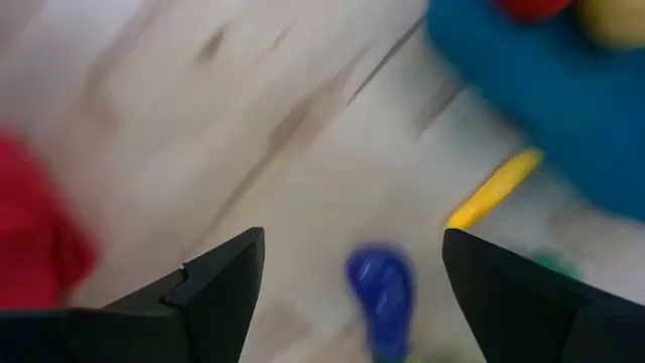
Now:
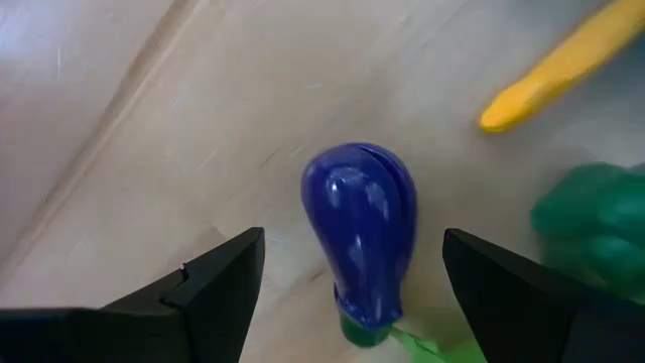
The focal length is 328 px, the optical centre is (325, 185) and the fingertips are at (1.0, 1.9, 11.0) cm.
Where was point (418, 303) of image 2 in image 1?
[421, 342]
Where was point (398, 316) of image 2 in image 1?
[410, 349]
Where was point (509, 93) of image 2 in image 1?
[459, 212]
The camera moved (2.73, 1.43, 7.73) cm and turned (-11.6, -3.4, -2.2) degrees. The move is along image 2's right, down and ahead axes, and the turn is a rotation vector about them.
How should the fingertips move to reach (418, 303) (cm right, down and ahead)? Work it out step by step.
In image 1: (421, 342)
Lens distortion: too large to triangulate
Depth ≈ 14.8 cm
Right of the camera = (x − centre x) × depth ÷ focal length = (418 − 325) × 14.8 ÷ 328 = 4.2 cm
Down from the camera = (y − centre y) × depth ÷ focal length = (303 − 185) × 14.8 ÷ 328 = 5.3 cm
From the fingertips = (right, down, depth) − fingertips = (4.2, 5.3, 14.8) − (1.0, 1.9, 11.0) = (3.2, 3.4, 3.8) cm
Would closing now pinch that exact spot? no
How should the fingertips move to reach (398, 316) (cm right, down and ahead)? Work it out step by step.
In image 1: (410, 349)
Lens distortion: too large to triangulate
Depth ≈ 11.4 cm
Right of the camera = (x − centre x) × depth ÷ focal length = (398 − 325) × 11.4 ÷ 328 = 2.5 cm
Down from the camera = (y − centre y) × depth ÷ focal length = (316 − 185) × 11.4 ÷ 328 = 4.6 cm
From the fingertips = (right, down, depth) − fingertips = (2.5, 4.6, 11.4) − (1.0, 1.9, 11.0) = (1.5, 2.7, 0.4) cm
Would closing now pinch that exact spot? no
